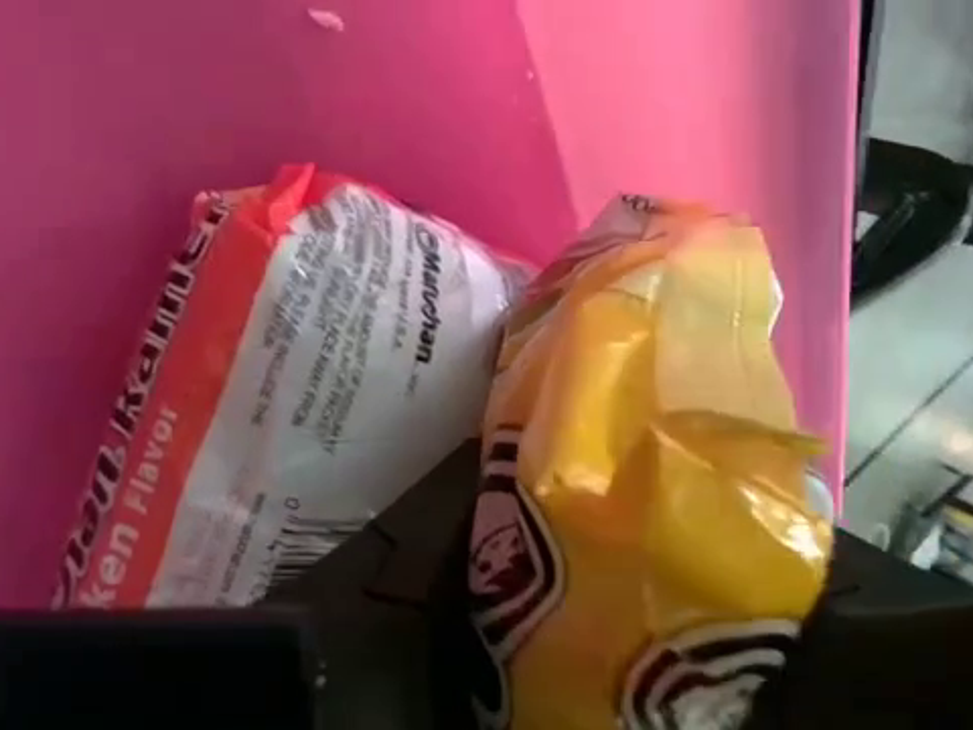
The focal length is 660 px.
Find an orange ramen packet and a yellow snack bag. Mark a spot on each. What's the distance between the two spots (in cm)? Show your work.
Orange ramen packet: at (264, 386), depth ≈ 8.7 cm
Yellow snack bag: at (657, 505), depth ≈ 6.1 cm
Difference in the image plane ≈ 4.7 cm
Depth difference = 8.7 - 6.1 = 2.6 cm
Total distance = √(difference in the image plane² + depth difference²) = √(4.7² + 2.6²) = 5.4 cm
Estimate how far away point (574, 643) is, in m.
0.064
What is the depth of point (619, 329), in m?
0.071
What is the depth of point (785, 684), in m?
0.062
